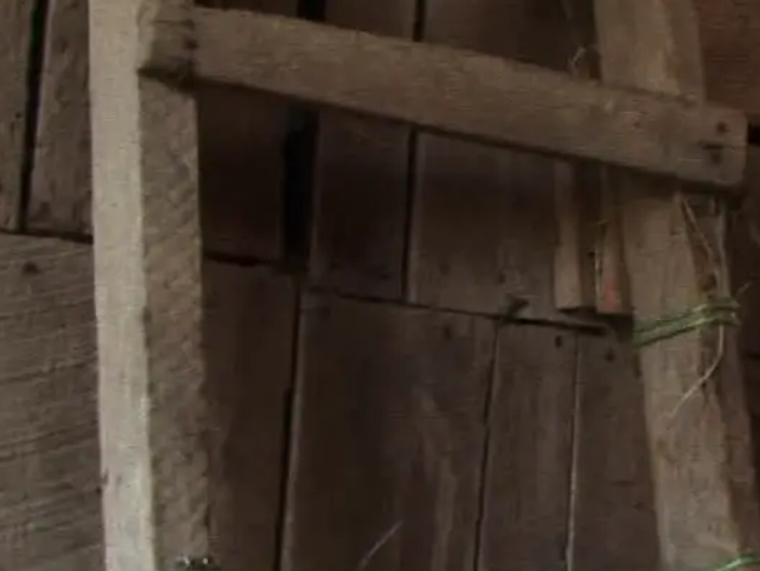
how about the green string seen at [687, 322], is it farther than 3.5 ft from the camera
Yes or no?
yes
What's the range from the camera to the spot at [512, 122]?
I'd say 7.5 ft.
Kindly provide the distance between the green string seen at [687, 322] and the horizontal wooden board seen at [475, 96].
1.0 ft or so.
Out of the spot at [138, 266] and the spot at [634, 45], which one is the farther away?
The spot at [634, 45] is farther.
The spot at [634, 45] and the spot at [512, 122]: distance?
approx 0.8 ft
Tell me how far it is between the spot at [666, 281] and the spot at [138, 266].
It comes to 1.8 ft.
The horizontal wooden board seen at [475, 96] — depth?
Its depth is about 7.4 ft.
